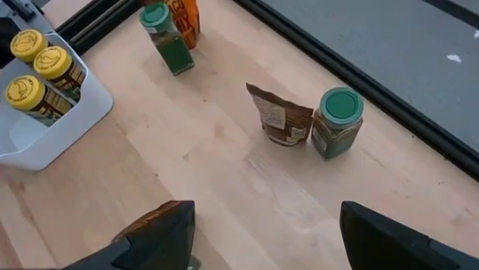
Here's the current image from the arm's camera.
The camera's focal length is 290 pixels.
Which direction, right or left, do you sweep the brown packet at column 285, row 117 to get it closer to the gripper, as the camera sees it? left
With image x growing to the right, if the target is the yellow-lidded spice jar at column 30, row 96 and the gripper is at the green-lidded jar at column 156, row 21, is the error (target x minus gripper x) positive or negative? negative
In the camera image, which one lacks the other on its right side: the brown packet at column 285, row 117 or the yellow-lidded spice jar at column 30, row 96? the brown packet
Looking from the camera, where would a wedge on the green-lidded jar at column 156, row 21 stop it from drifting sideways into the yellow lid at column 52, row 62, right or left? left
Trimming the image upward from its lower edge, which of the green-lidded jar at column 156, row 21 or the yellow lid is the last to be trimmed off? the green-lidded jar
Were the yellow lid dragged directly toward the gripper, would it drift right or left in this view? right
